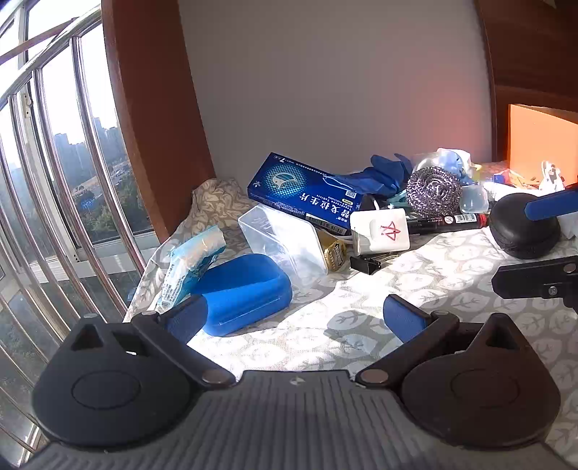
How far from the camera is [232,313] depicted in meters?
0.209

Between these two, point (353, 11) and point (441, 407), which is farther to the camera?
point (353, 11)

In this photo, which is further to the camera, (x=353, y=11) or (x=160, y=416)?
(x=353, y=11)

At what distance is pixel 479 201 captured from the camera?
310 millimetres

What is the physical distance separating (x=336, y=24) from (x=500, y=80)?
1.222 ft

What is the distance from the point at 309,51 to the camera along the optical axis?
0.421m

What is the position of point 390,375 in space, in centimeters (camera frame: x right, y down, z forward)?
(2.4, 3.6, 6.1)

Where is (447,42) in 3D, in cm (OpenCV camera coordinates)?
(30.3, -40.1, 37.7)

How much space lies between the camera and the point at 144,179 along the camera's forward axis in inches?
19.04

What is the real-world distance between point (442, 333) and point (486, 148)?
1.919 feet

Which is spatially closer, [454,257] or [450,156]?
[454,257]

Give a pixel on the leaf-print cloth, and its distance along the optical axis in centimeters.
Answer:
(415,289), 22.4 centimeters

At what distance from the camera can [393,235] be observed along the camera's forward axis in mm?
275

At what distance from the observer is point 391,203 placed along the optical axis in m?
0.362

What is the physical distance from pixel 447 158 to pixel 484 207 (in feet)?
0.368

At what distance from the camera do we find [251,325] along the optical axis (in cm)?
22.2

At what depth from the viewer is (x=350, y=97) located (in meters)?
0.461

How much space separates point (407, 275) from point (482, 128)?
45.5cm
